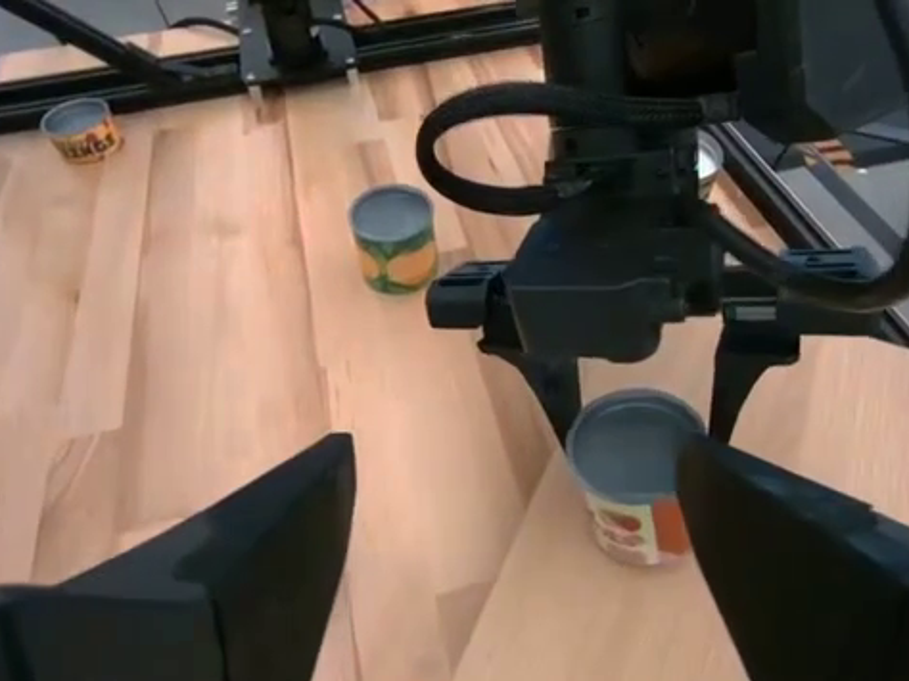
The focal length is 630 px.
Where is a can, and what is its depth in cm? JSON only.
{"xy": [635, 476], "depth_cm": 28.9}
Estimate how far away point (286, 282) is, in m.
0.506
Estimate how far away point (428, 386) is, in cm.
44.1
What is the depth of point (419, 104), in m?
0.662
